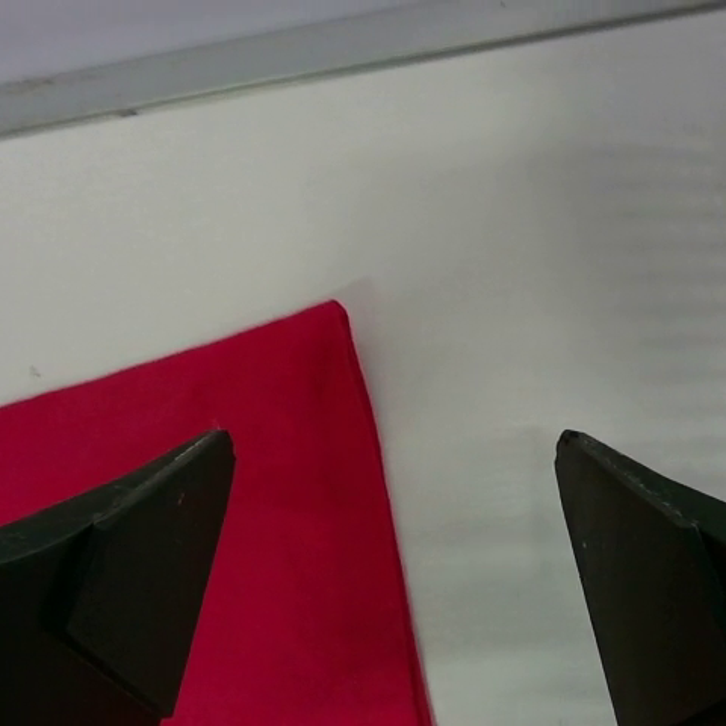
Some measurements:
How far do I shift left or right to line up with the cloth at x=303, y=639, in millimetres? Digits only. Positive means right. -26
